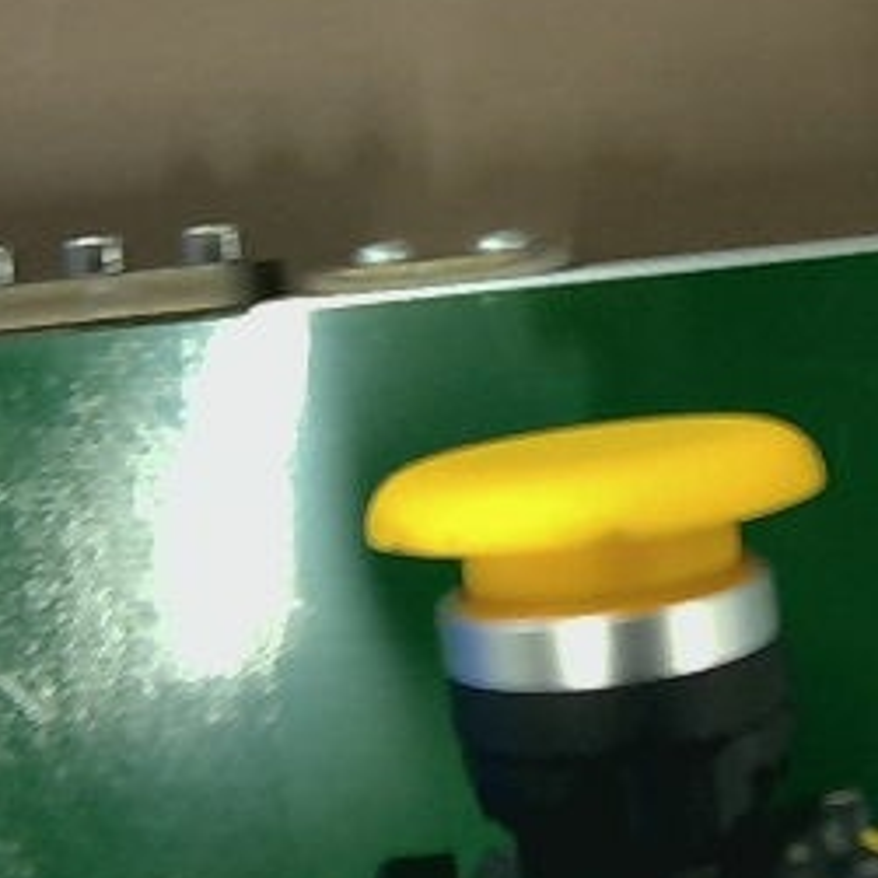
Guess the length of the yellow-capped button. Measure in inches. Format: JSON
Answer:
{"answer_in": 1.6}
